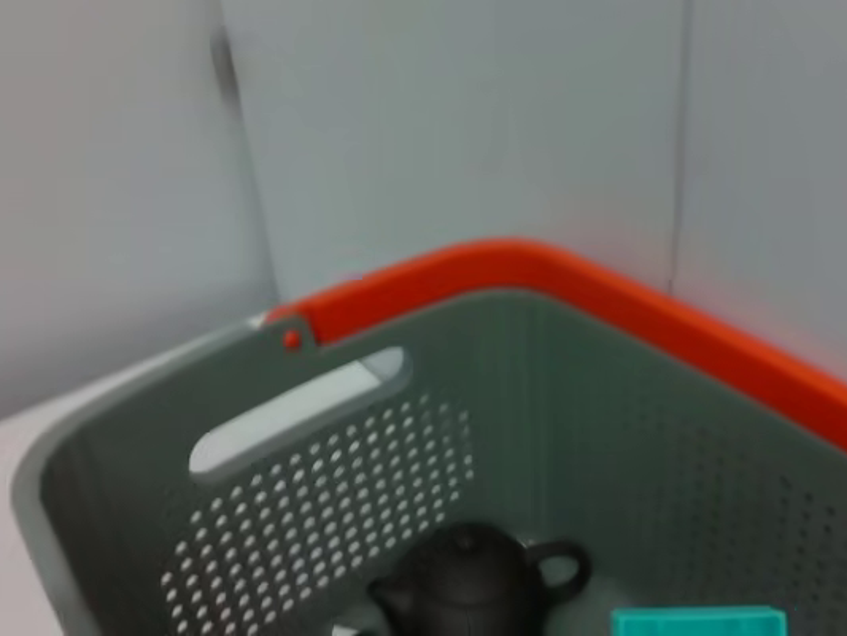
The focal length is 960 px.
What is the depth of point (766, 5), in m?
0.34
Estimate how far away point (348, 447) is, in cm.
46.9
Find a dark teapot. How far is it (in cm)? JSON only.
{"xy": [472, 582], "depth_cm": 46.5}
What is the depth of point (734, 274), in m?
0.40
